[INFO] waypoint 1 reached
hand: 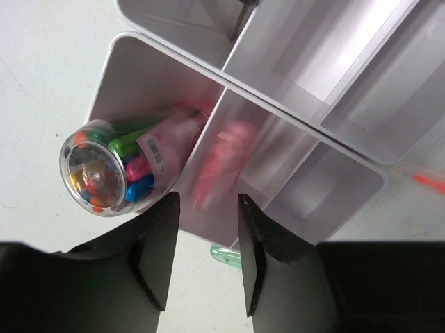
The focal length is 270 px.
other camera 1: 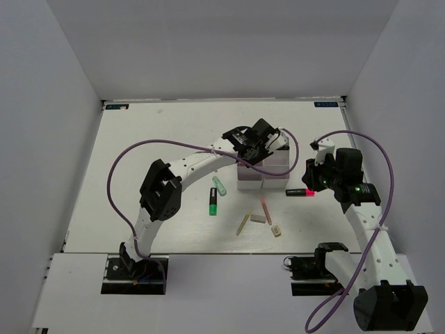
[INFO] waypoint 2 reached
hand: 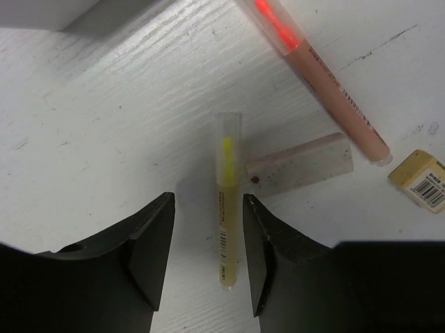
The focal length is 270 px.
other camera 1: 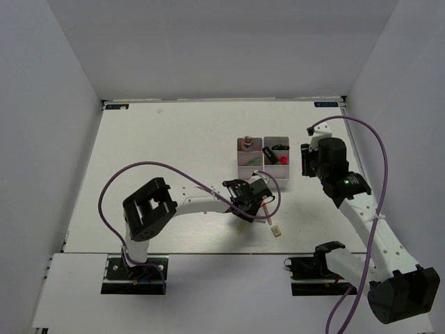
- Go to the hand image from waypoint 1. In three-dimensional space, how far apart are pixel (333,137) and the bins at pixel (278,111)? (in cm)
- 3.4 centimeters
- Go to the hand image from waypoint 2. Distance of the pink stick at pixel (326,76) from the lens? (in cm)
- 12.9 centimeters
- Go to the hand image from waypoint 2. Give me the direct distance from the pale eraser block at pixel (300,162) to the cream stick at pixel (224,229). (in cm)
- 5.8 centimeters
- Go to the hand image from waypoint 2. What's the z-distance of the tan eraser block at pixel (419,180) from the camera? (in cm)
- 14.5 centimeters
